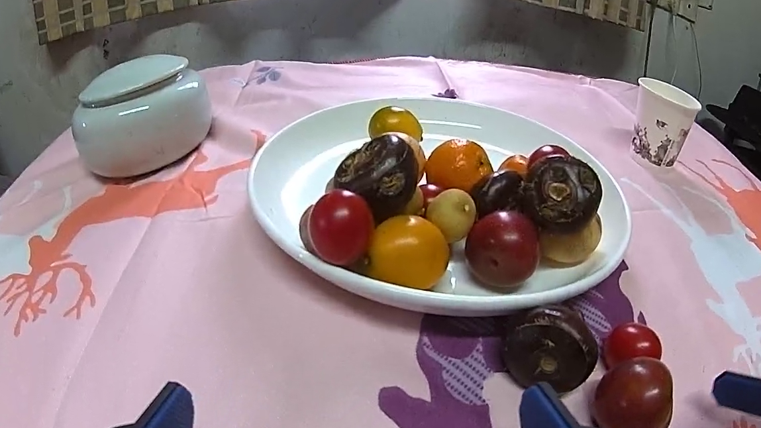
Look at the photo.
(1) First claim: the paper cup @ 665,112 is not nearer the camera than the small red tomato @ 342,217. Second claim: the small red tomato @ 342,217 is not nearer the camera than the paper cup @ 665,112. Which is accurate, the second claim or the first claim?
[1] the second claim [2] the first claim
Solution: 2
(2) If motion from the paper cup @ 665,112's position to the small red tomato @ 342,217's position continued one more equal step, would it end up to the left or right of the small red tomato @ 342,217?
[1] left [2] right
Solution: 1
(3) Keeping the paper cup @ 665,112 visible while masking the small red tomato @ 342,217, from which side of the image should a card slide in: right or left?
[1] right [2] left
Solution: 2
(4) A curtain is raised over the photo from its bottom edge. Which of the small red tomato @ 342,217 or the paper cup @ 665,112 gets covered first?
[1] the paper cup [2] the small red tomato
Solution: 2
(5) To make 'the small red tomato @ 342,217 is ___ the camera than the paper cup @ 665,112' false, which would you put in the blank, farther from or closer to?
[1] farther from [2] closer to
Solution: 1
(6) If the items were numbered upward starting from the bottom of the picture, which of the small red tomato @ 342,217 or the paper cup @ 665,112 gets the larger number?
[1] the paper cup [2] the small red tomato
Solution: 1
